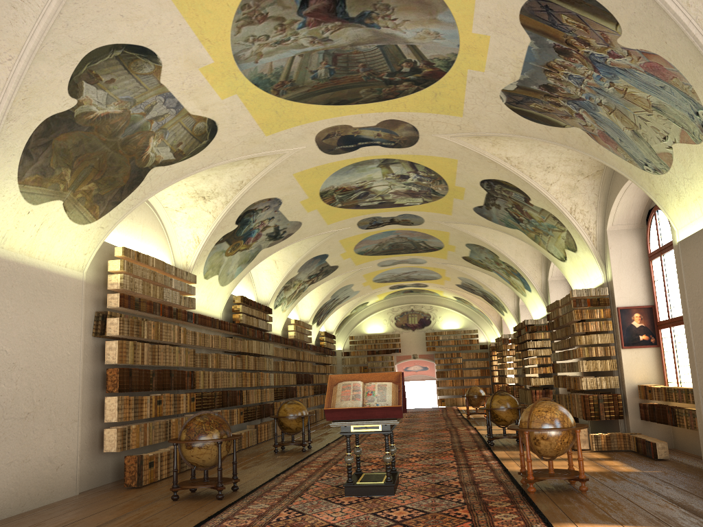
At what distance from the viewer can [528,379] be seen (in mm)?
22935

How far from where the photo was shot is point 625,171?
11.2 meters

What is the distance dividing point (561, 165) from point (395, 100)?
4520mm

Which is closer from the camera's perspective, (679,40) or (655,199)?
(679,40)

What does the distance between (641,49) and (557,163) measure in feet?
20.1

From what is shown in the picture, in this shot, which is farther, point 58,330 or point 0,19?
point 58,330

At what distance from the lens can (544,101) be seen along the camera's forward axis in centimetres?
1091

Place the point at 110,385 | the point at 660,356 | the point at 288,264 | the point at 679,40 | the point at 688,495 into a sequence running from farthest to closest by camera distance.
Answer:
the point at 288,264
the point at 660,356
the point at 110,385
the point at 688,495
the point at 679,40

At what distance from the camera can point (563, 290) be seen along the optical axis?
2257cm

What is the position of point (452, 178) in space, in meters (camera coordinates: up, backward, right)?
(2.68, -16.69, 2.78)

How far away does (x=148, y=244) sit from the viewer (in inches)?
593

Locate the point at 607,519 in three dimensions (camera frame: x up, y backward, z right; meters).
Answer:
(-3.06, -7.64, 3.21)

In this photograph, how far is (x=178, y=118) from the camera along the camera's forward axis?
36.8 feet

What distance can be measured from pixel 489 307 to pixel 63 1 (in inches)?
1302

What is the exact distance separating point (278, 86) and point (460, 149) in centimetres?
508

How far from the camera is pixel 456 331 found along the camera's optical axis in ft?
130

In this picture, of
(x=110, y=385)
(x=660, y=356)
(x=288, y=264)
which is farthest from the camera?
(x=288, y=264)

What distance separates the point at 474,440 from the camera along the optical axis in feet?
57.6

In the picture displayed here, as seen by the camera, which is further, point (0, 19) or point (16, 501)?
point (16, 501)

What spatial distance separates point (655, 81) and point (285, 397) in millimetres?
19497

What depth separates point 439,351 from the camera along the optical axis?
40.3 metres

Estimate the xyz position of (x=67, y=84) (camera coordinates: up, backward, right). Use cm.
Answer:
(282, -896, -418)

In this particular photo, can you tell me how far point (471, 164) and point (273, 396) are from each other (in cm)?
1245
